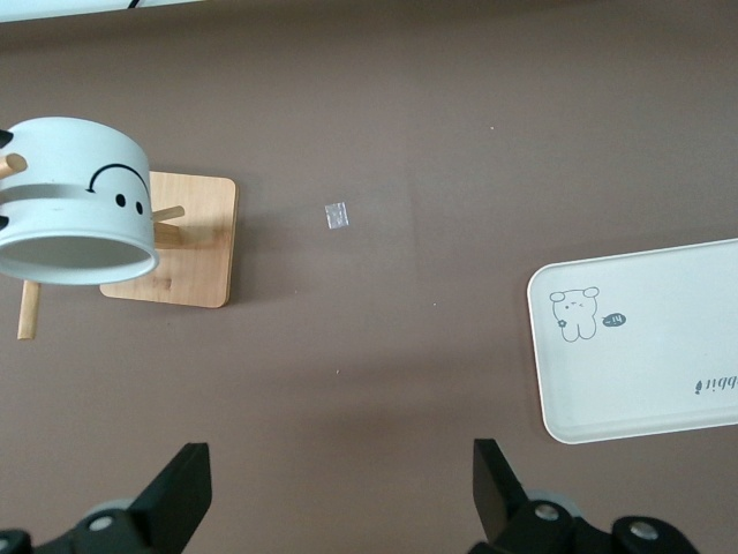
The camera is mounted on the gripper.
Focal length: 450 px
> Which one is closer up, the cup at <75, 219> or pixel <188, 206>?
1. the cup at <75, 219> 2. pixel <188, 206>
1
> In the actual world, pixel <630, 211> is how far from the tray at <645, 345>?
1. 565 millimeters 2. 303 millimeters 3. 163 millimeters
3
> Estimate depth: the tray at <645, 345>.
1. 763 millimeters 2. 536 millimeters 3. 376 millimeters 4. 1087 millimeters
2
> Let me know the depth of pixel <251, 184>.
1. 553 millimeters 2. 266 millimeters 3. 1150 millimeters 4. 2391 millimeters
1
